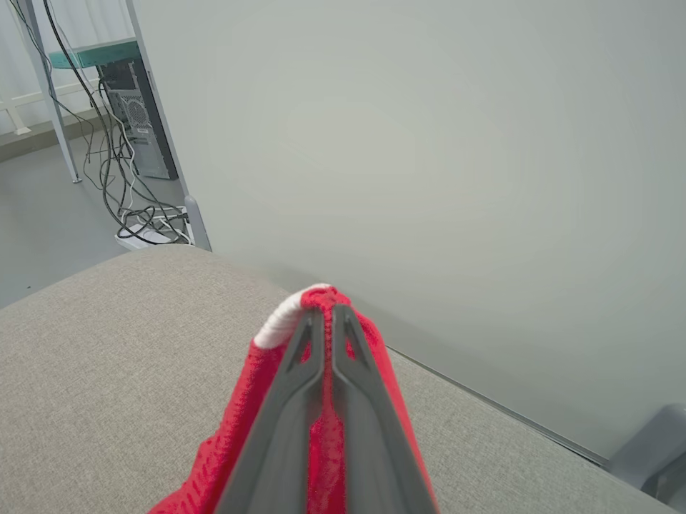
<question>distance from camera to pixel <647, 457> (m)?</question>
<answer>0.437 m</answer>
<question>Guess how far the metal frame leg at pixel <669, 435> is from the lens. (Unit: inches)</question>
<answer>16.3 in</answer>
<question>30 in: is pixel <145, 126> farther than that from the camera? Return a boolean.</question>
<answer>True</answer>
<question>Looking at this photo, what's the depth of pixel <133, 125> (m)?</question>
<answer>1.079 m</answer>
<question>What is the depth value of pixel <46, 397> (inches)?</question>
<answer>10.4 in</answer>
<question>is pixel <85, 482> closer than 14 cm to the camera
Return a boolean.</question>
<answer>False</answer>
